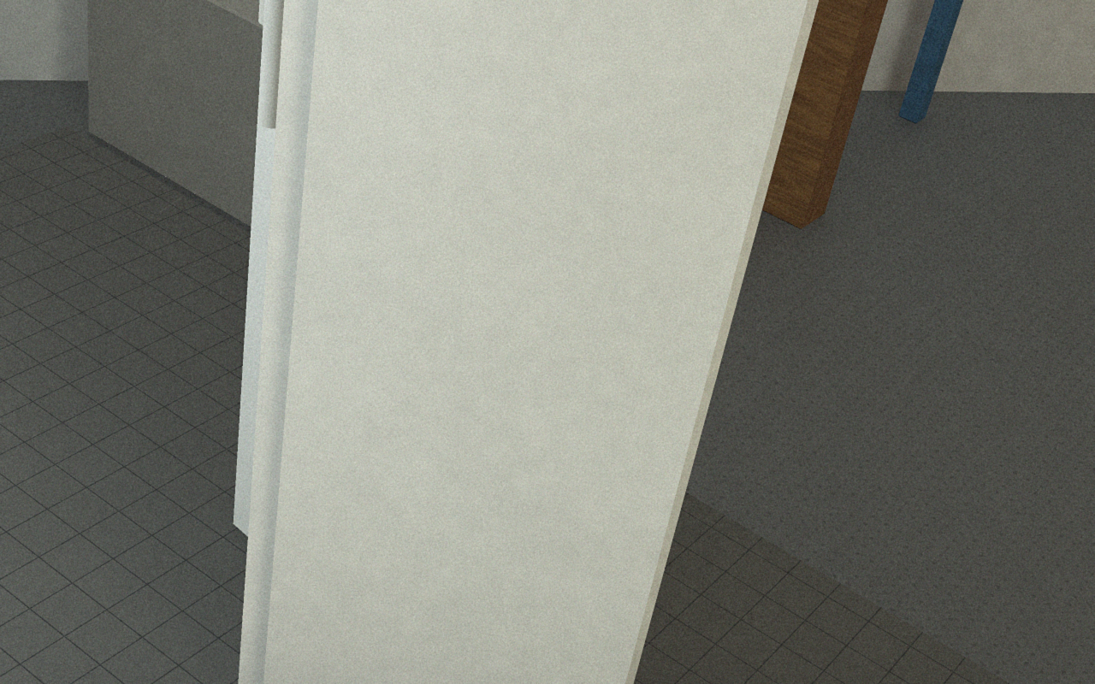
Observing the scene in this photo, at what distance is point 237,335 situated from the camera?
3.369 feet

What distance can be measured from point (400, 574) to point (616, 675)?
0.102 m

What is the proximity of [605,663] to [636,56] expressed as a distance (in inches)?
10.88

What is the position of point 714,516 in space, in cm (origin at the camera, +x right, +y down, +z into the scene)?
(10.0, 10.5, 95.3)

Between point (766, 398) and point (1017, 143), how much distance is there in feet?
4.146

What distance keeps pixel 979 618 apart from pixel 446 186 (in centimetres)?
176.3

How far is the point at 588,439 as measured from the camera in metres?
0.615

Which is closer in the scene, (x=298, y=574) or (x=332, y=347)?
(x=332, y=347)

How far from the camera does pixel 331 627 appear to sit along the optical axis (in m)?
0.701

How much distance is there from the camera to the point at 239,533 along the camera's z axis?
2.877ft

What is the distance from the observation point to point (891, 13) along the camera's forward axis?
11.286 ft

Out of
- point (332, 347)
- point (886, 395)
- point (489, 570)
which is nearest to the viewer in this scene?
point (332, 347)

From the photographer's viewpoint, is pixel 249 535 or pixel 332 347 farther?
pixel 249 535

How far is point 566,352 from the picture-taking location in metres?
0.595

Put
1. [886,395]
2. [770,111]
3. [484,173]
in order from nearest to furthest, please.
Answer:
[770,111] → [484,173] → [886,395]

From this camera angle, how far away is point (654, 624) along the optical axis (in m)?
0.870

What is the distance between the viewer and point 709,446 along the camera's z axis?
7.811 ft

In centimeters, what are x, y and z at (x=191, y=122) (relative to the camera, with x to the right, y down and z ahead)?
(-59.7, -36.8, 266.2)

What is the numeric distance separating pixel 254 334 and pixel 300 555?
6.19 inches

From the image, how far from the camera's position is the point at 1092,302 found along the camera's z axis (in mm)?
2922

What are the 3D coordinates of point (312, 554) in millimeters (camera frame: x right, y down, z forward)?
(-100, 91, 680)

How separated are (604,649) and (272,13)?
0.297 meters
